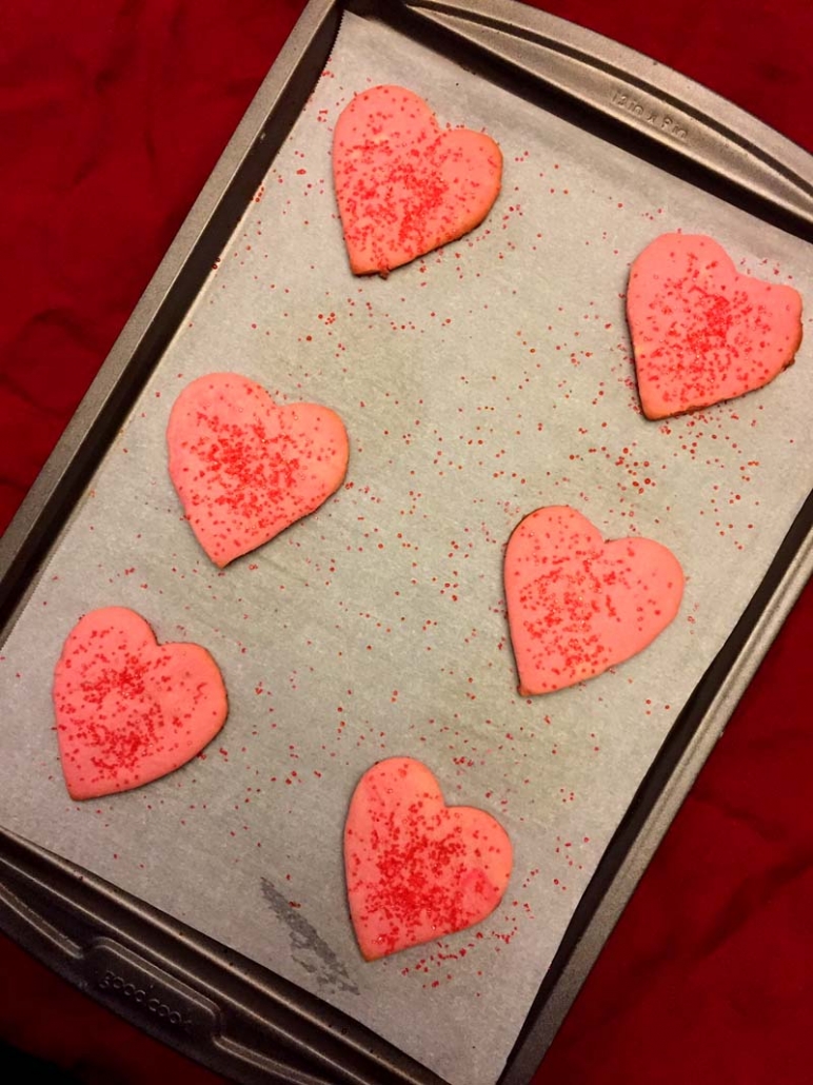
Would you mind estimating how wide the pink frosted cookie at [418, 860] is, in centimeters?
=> about 7.4 cm
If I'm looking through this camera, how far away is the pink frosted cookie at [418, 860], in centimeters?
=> about 54.3 cm
